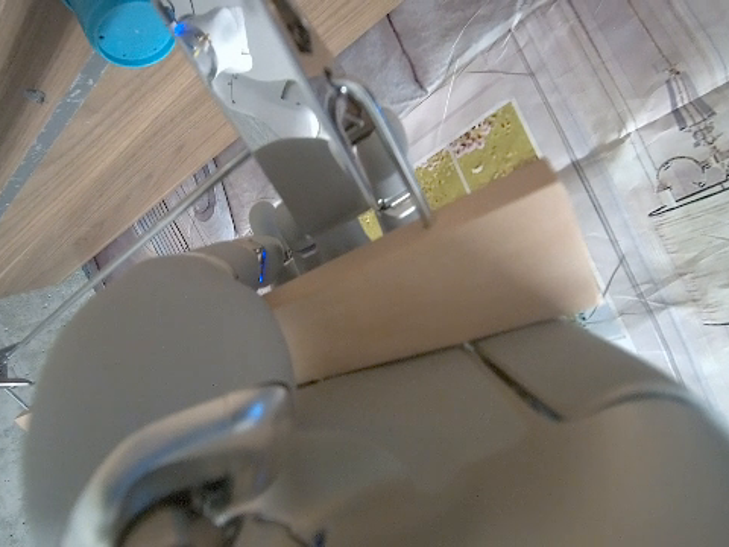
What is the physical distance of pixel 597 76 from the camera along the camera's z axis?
37.8 cm

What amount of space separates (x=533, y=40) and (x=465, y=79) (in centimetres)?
6.9

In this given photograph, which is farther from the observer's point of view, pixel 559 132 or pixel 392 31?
pixel 392 31

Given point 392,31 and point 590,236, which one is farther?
point 392,31

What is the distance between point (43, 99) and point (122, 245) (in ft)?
1.59

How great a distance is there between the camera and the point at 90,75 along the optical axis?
0.27 meters

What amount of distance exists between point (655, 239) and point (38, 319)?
1077 millimetres

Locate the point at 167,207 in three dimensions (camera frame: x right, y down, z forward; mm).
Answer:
(-396, -122, 628)

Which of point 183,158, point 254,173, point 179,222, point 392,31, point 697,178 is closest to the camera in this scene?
point 697,178

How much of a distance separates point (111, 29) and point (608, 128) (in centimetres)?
43.6

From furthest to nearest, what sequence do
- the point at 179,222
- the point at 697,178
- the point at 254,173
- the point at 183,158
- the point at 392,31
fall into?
the point at 179,222 > the point at 254,173 > the point at 183,158 > the point at 392,31 > the point at 697,178

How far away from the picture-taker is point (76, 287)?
0.77m

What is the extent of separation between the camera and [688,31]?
0.36 m

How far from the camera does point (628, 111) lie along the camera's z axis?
0.37 m

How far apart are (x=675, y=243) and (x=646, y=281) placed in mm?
38

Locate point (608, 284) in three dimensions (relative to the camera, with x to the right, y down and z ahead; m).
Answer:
(0.241, 0.011, 0.386)

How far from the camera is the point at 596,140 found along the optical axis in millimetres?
381

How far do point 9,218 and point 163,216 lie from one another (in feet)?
0.84

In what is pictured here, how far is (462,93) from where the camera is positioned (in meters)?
0.43

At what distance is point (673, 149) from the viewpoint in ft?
1.19

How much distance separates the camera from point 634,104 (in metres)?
0.37

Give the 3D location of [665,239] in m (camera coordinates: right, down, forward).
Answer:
(0.277, -0.029, 0.368)

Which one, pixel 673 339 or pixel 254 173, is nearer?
pixel 673 339
